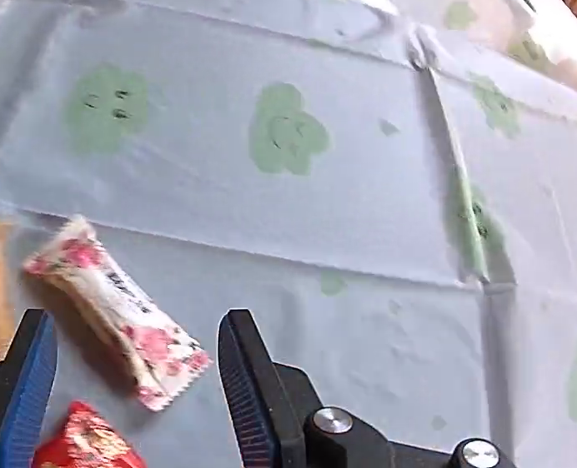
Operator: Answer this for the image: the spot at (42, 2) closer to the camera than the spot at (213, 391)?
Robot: no
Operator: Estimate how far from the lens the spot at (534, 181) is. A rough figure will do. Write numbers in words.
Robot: thirty-three centimetres
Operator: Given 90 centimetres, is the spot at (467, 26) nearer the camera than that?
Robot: yes
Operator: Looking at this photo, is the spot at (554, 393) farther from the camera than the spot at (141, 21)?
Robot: no
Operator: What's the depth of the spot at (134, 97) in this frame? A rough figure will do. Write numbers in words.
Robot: twenty-six centimetres
